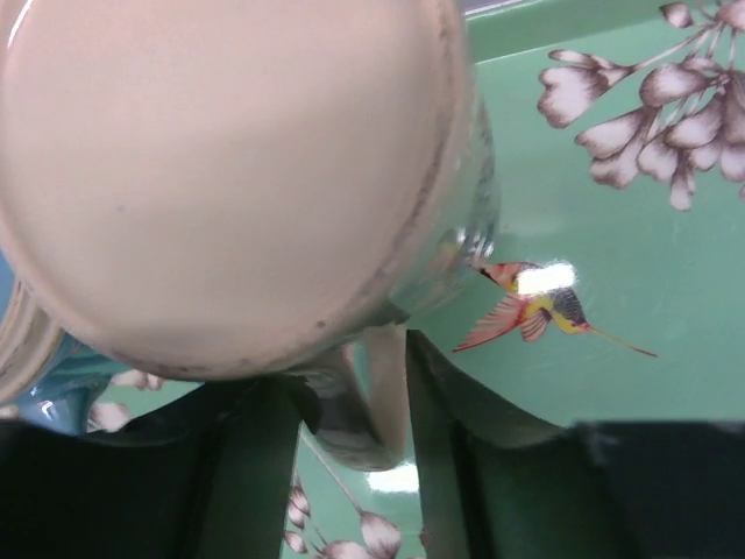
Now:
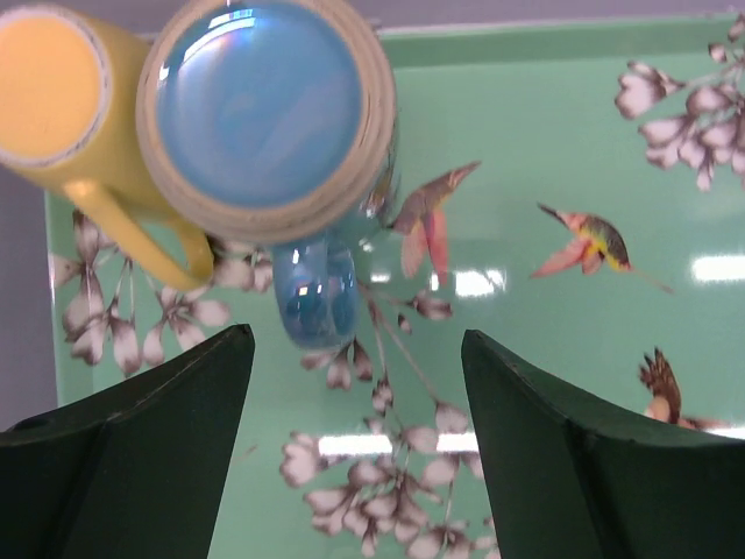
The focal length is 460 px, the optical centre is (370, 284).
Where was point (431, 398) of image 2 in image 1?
[352, 506]
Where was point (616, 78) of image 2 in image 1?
[538, 75]
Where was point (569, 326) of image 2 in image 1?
hidden
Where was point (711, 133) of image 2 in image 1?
[683, 129]
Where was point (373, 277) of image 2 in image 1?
hidden
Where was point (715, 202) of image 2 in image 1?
[701, 224]
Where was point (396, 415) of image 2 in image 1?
[315, 526]
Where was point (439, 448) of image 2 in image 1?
out of view
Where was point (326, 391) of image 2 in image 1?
hidden
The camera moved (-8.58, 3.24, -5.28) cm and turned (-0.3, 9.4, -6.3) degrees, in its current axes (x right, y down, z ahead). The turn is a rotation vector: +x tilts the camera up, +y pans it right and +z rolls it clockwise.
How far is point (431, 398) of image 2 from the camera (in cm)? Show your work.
In image 1: (352, 506)
Lens distortion: small
With the camera's turn undone = (352, 506) rotated by (0.3, -9.4, 6.3) degrees = (251, 501)
Shift in x = 251 - 431 = -180 px
Pixels from centre = 251 - 370 = -119 px
Depth = (focal length * move right - pixels from centre * move ahead) / shift = (460 * (-8.58) - (-119) * (-5.28)) / (-180) = (-3946.8 - 628.32) / (-180) = -4575.12 / (-180) = 25.4 cm
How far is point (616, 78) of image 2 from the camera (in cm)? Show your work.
In image 1: (538, 75)
Lens distortion: small
With the camera's turn undone = (538, 75) rotated by (0.3, -9.4, 6.3) degrees = (478, 97)
Shift in x = 478 - 616 = -138 px
Pixels from centre = 478 - 370 = 108 px
Depth = (focal length * move right - pixels from centre * move ahead) / shift = (460 * (-8.58) - 108 * (-5.28)) / (-138) = (-3946.8 - (-570.24)) / (-138) = -3376.56 / (-138) = 24.5 cm
